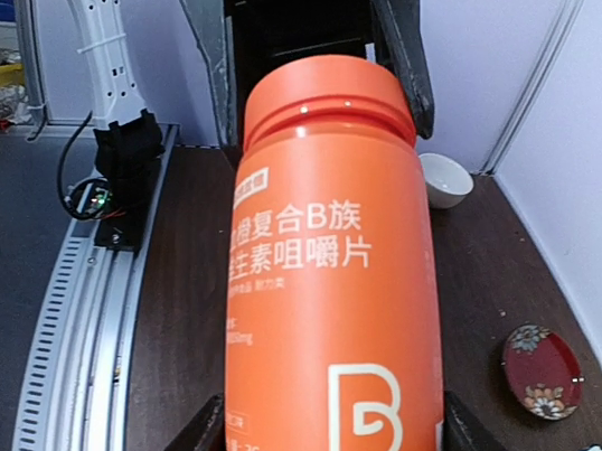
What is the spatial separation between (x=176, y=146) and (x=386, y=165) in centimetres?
65.1

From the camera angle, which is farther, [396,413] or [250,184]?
[250,184]

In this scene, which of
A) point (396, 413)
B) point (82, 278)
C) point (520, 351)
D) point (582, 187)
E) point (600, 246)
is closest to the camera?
point (396, 413)

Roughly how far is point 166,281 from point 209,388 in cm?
15.4

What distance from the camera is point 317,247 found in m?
0.072

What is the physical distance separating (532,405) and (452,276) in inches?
9.39

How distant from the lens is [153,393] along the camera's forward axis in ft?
1.207

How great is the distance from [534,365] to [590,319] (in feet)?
0.685

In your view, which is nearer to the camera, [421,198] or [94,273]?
[421,198]

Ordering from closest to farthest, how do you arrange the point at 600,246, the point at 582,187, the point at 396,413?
the point at 396,413, the point at 600,246, the point at 582,187

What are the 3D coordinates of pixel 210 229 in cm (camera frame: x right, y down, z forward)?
(-13.1, 0.7, 54.6)

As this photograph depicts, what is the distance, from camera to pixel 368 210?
7.5 cm

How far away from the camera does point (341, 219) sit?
0.240 feet

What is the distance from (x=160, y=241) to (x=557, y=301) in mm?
667

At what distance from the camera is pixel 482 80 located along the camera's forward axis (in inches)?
27.37

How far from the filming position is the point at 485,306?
53.3cm

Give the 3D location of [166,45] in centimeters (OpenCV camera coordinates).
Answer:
(-24.0, -31.0, 58.4)

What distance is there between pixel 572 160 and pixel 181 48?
30.15 inches

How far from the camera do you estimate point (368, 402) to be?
0.206ft

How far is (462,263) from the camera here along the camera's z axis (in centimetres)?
59.0

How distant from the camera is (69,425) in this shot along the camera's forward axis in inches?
12.40

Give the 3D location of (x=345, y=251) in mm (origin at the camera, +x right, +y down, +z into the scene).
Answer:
(8, 5, 71)
